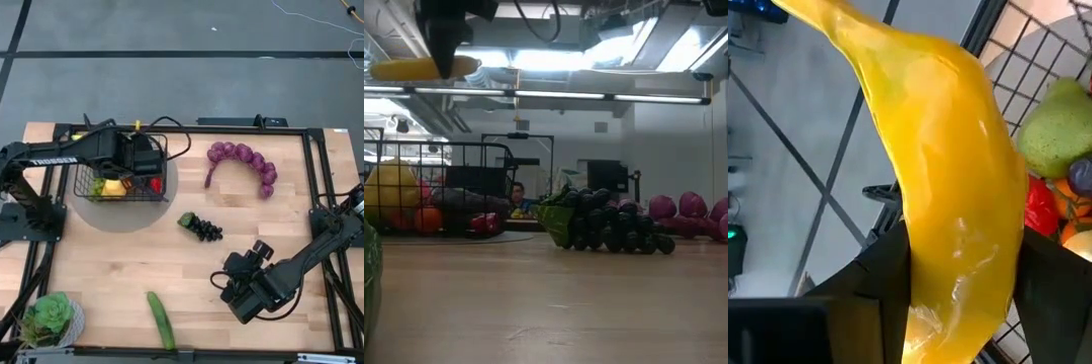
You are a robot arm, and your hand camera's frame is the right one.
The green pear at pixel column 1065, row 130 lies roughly 18.3 cm from the fingertips.
